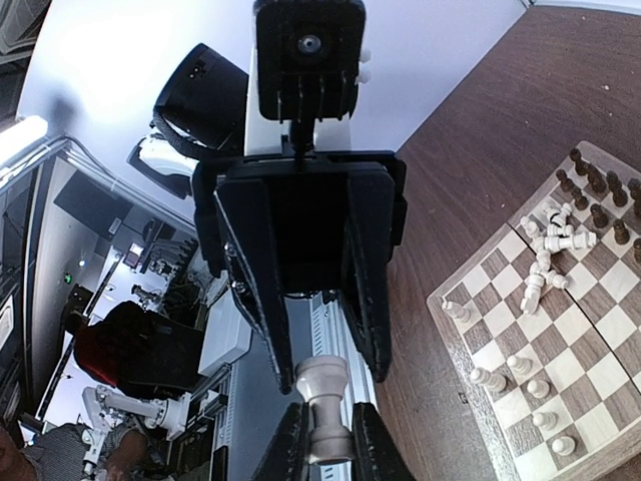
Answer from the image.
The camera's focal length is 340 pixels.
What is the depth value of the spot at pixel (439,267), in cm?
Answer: It's roughly 46.7 centimeters from the lens.
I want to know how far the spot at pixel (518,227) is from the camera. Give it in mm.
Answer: The camera is 349 millimeters from the spot at pixel (518,227).
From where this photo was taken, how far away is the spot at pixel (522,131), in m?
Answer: Somewhere near 0.441 meters.
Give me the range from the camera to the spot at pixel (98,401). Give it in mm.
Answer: Looks like 869 millimeters.
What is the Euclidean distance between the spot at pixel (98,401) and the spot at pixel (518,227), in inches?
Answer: ~48.8 inches
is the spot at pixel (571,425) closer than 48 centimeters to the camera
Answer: Yes
